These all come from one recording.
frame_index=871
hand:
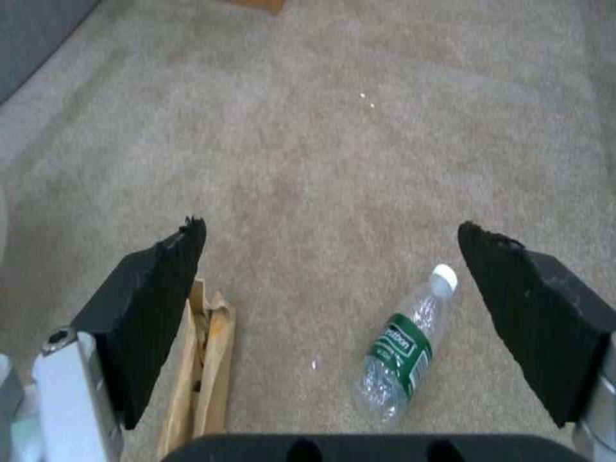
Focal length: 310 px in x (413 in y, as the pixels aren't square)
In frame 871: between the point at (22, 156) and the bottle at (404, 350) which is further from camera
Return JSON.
{"answer": "point at (22, 156)"}

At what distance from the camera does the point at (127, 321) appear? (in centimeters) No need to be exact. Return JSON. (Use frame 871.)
{"answer_cm": 8}

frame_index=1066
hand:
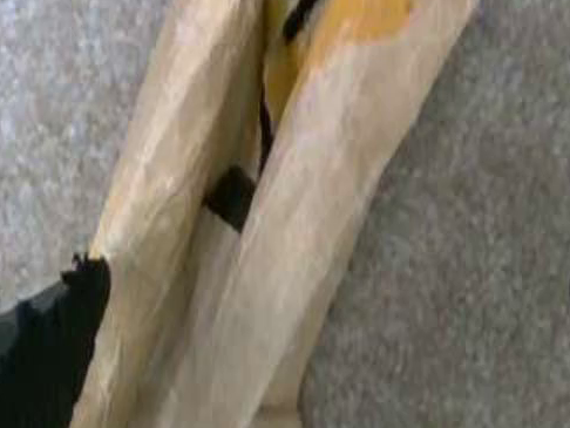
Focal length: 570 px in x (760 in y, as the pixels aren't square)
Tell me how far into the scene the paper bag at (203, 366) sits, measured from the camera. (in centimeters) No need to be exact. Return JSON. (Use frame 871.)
{"answer_cm": 38}

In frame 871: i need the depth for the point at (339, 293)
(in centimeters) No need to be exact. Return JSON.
{"answer_cm": 44}

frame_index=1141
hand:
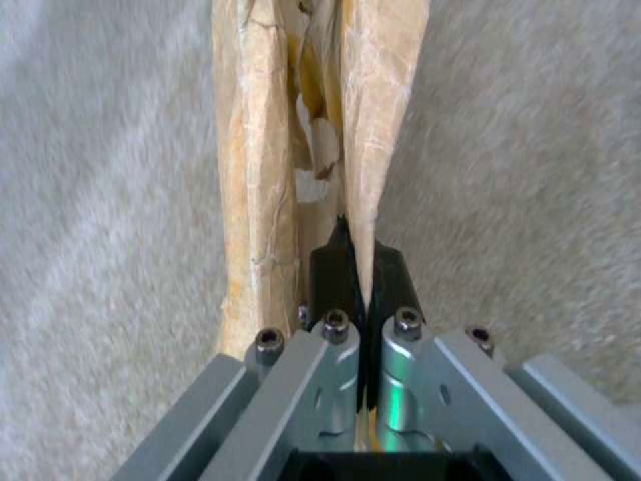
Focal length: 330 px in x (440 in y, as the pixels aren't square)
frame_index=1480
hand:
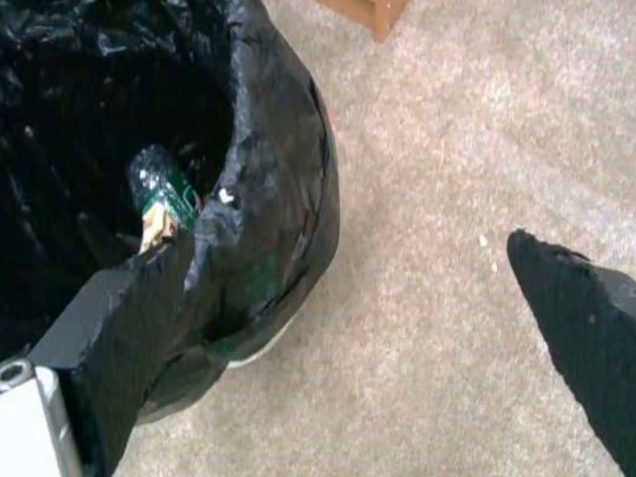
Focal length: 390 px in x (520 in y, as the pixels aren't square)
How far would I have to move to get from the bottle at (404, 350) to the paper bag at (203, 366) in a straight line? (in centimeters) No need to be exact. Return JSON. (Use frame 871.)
{"answer_cm": 24}

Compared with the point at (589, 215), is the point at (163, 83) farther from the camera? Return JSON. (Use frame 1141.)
{"answer": true}

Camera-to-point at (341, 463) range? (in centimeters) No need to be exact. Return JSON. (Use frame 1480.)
{"answer_cm": 43}

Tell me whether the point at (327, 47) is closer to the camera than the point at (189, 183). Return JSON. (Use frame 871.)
{"answer": false}

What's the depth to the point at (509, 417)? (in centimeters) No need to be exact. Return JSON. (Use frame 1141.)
{"answer_cm": 6}

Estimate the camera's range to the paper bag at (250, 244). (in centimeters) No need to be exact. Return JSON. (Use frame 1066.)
{"answer_cm": 11}

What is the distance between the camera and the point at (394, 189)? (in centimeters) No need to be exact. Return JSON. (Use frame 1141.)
{"answer_cm": 22}

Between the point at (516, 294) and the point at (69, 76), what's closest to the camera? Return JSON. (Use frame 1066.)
{"answer": "point at (516, 294)"}

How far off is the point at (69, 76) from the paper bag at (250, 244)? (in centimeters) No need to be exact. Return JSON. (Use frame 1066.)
{"answer_cm": 9}

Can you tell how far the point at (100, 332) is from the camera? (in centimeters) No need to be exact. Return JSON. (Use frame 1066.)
{"answer_cm": 14}

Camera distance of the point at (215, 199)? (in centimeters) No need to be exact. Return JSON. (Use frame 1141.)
{"answer_cm": 24}

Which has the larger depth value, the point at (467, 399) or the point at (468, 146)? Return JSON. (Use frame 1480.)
{"answer": "point at (468, 146)"}

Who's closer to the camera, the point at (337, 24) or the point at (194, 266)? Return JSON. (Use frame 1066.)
{"answer": "point at (337, 24)"}

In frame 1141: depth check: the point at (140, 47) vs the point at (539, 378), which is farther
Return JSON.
{"answer": "point at (140, 47)"}

